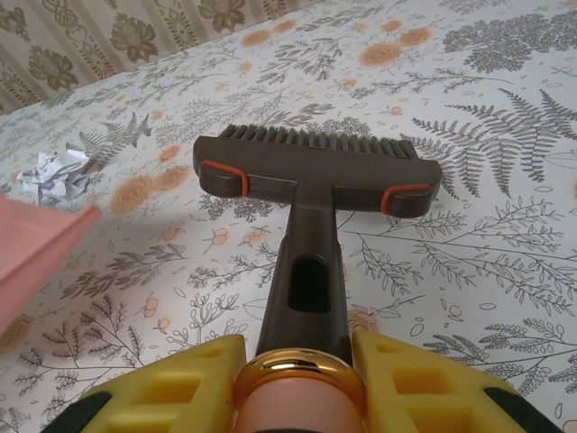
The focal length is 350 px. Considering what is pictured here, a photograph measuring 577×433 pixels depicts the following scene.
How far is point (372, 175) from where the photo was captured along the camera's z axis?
18.2 centimetres

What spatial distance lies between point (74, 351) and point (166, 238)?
100 millimetres

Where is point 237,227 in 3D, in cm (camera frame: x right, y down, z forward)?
(-4.1, 0.9, 27.0)

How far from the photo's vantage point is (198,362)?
2.96 inches

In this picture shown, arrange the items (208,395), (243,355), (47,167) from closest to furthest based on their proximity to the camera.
(208,395)
(243,355)
(47,167)

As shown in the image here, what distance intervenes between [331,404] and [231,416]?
0.074 feet

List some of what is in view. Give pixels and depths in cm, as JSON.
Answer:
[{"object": "crumpled wad", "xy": [52, 174], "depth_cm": 33.4}]

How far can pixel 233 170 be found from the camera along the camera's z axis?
0.588 feet

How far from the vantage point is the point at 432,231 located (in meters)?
0.223

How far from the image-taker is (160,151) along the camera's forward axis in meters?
0.361

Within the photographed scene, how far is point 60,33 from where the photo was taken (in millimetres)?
500

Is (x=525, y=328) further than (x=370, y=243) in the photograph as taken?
No

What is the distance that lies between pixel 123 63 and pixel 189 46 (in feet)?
0.352

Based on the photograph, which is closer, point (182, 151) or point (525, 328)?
point (525, 328)

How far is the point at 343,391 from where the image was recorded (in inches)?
2.90

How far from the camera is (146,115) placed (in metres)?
0.413

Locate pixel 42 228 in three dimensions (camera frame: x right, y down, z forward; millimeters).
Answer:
(-120, 6, 168)

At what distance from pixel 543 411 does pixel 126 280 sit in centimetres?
26.7
